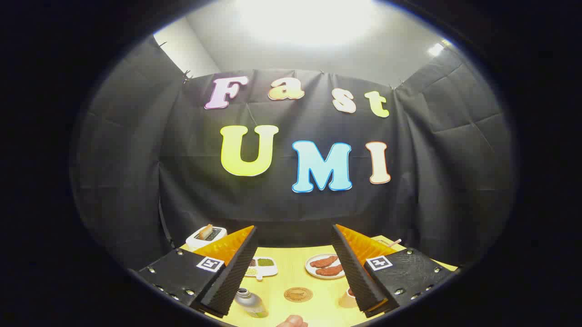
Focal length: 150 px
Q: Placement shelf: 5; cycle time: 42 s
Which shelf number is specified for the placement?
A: Shelf 5
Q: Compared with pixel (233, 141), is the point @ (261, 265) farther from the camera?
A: No.
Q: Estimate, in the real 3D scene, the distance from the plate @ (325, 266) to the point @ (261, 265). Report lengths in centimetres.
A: That's roughly 25.9 cm.
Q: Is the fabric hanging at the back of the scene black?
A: Yes, it is black.
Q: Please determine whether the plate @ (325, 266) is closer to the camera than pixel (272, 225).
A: Yes.
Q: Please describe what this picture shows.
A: A fisheye view shows two dark and orange gripper fingers above a light-coloured table with dishes and other small items, in front of a black curtain bearing colourful letters.
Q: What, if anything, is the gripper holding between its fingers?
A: Nothing; the gripper is open.
